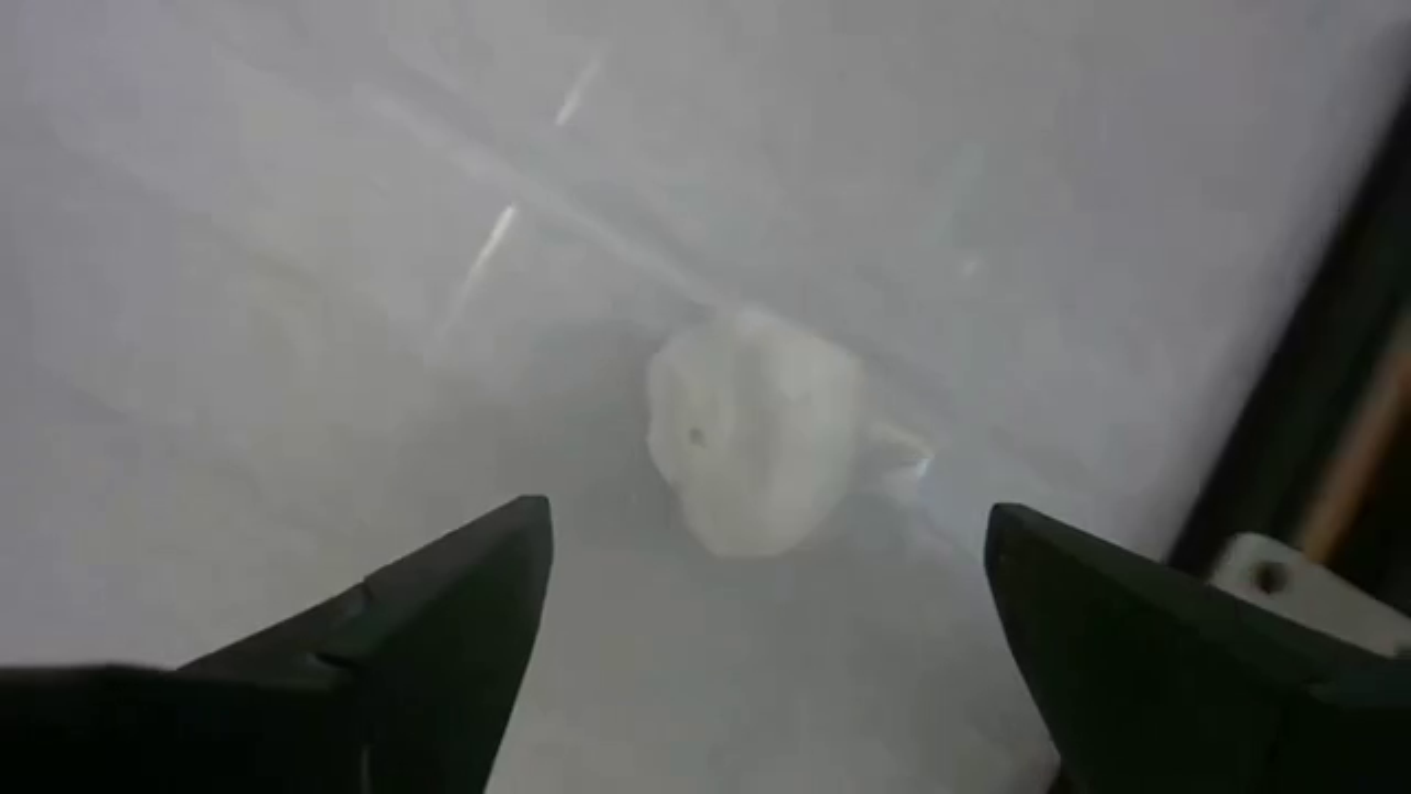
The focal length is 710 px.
the white garlic bulb at (x=755, y=431) - width:
65 millimetres
